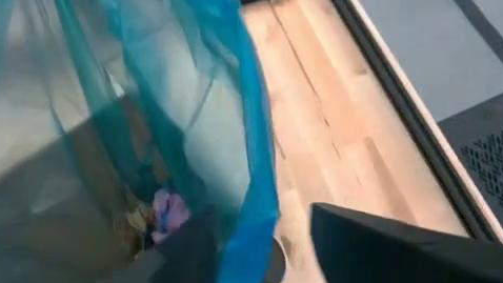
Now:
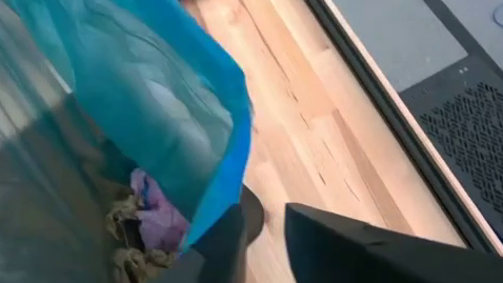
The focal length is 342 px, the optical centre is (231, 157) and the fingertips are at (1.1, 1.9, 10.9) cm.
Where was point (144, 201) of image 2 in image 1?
[162, 225]
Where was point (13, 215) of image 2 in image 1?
[29, 228]
